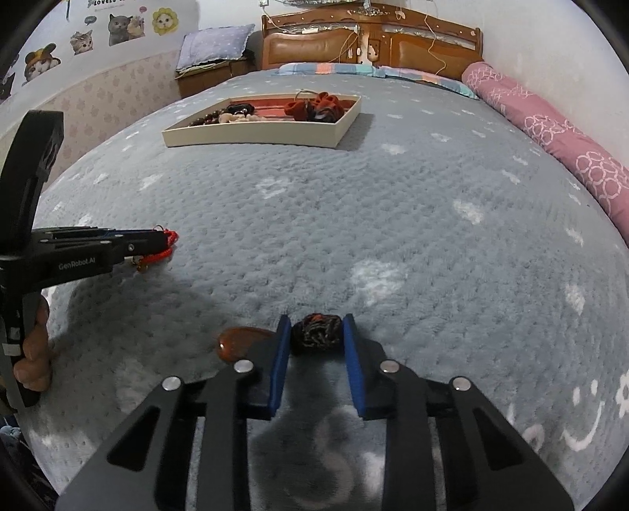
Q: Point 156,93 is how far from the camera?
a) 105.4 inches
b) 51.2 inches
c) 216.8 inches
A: b
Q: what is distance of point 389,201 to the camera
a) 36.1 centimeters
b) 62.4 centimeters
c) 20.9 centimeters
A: c
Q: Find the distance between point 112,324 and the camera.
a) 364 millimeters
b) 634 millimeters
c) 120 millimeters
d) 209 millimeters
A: c
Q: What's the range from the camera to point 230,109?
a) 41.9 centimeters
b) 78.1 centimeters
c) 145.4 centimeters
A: a
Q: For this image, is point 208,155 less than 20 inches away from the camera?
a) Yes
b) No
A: a
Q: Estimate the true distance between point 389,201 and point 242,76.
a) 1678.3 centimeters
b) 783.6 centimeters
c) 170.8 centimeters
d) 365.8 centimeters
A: c
